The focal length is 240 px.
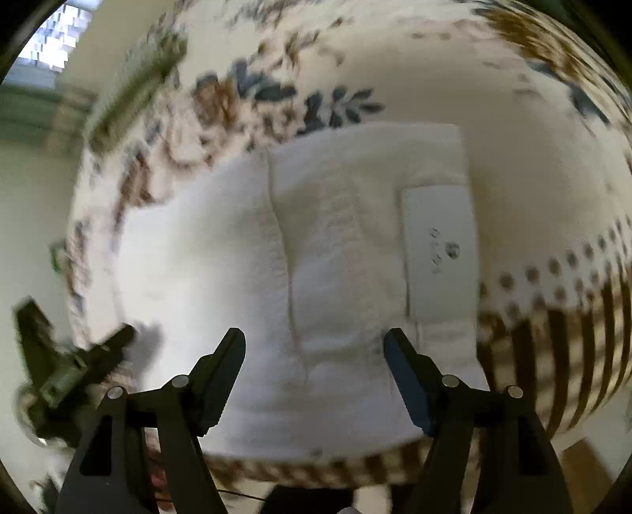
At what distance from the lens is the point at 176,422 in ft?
0.170

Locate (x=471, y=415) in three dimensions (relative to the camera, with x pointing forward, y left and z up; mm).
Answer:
(51, -47, -44)

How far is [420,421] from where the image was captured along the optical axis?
6.5 centimetres

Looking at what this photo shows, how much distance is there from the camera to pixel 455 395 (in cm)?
6.2

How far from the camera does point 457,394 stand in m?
0.062

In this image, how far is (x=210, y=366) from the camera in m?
0.088

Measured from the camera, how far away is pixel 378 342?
0.396ft

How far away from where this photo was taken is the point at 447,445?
0.043 metres

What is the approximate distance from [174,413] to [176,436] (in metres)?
0.011

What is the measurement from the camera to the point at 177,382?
2.78 inches

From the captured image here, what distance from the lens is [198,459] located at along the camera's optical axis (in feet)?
0.132

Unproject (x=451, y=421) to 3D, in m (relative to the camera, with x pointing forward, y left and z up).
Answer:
(0.051, -0.039, -0.044)

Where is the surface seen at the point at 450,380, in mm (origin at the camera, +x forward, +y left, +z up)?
(69, -48, -40)
